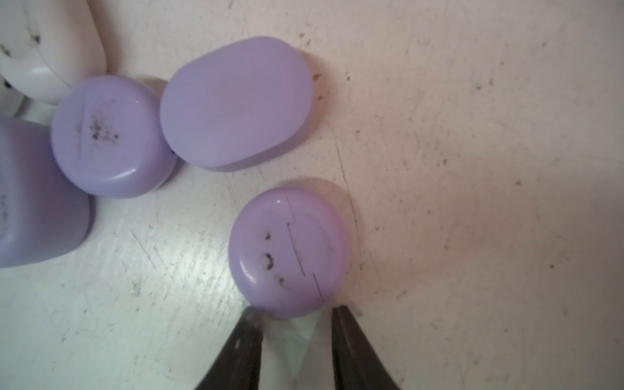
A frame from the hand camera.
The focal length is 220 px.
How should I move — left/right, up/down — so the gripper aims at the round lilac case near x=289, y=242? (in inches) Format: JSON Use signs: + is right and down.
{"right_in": -0.2, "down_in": -1.3}
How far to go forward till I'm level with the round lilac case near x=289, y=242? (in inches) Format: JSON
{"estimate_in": 0.2}
